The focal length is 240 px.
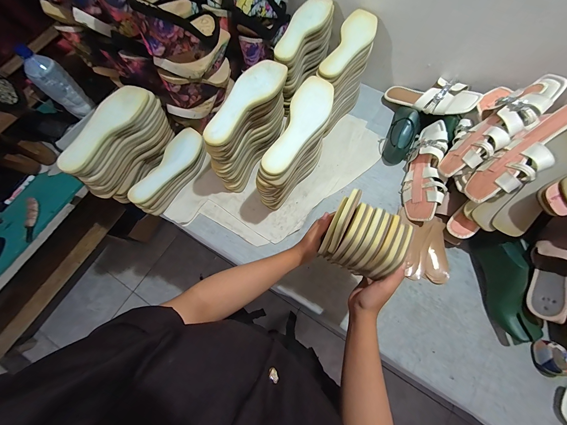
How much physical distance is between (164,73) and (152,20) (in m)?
0.116

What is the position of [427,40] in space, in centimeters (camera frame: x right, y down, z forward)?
(35.3, -42.4, 59.0)

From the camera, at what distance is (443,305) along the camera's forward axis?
0.549 metres

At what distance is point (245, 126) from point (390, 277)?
415 millimetres

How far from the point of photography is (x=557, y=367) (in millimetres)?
472

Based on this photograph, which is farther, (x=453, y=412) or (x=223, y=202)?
(x=453, y=412)

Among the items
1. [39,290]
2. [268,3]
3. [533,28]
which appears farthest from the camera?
[39,290]

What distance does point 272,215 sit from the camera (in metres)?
0.627

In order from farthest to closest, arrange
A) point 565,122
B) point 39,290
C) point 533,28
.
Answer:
1. point 39,290
2. point 533,28
3. point 565,122

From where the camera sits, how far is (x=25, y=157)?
78.7 centimetres

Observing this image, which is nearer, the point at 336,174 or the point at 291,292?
the point at 291,292

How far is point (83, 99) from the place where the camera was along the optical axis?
29.69 inches

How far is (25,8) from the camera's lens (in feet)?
2.128

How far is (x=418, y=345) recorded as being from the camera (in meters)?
0.523

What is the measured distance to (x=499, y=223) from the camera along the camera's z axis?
499mm

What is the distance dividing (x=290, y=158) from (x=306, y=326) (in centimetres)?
96.2

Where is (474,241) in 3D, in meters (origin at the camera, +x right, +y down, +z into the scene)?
(0.454, 0.069, 0.571)

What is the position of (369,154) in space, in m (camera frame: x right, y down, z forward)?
(0.246, -0.167, 0.686)

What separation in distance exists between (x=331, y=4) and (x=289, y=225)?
0.581m

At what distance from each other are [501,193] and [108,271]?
1644mm

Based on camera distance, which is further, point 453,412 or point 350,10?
point 453,412

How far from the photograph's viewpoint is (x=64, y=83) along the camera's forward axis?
70.1 centimetres

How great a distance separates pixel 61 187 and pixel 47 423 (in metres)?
0.937
